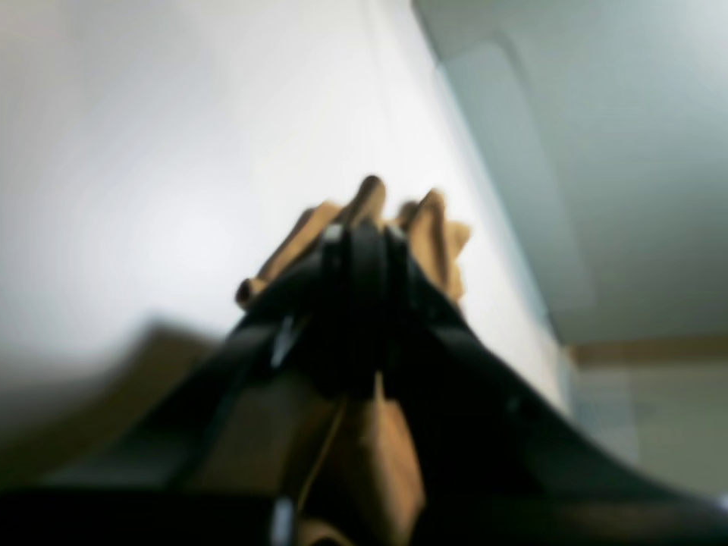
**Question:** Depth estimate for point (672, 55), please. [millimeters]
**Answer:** I'd estimate 572 mm.

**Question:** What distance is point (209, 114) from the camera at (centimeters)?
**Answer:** I'd estimate 27.2 cm.

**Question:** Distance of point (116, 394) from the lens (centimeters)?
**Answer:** The camera is 18.5 cm from point (116, 394).

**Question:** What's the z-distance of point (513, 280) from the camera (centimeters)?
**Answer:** Close to 72.6 cm.

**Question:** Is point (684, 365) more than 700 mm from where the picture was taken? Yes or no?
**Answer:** Yes.

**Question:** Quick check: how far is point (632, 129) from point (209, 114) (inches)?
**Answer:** Looks like 25.1 in.

